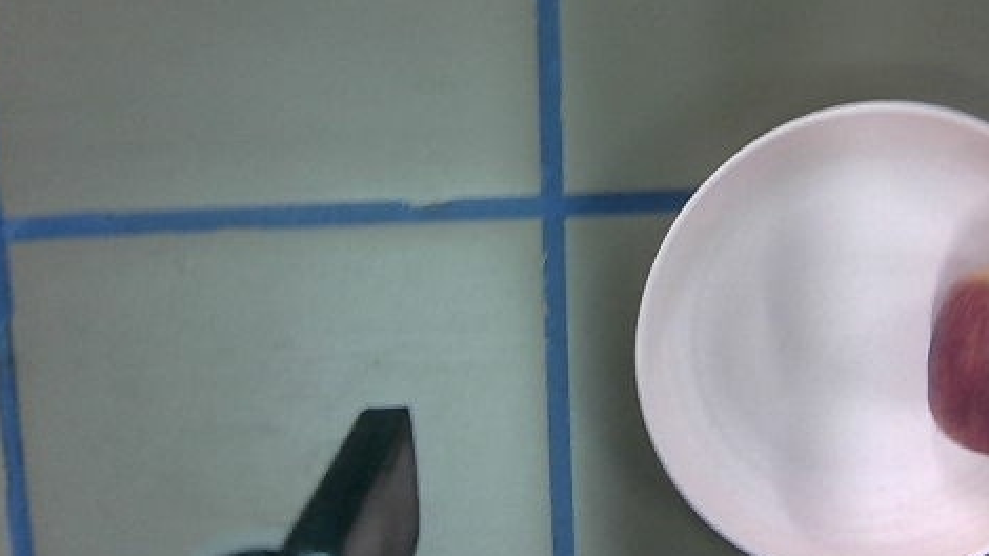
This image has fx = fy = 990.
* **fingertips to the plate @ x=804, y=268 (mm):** 266
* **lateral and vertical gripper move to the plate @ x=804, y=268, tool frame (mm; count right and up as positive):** [54, -47]
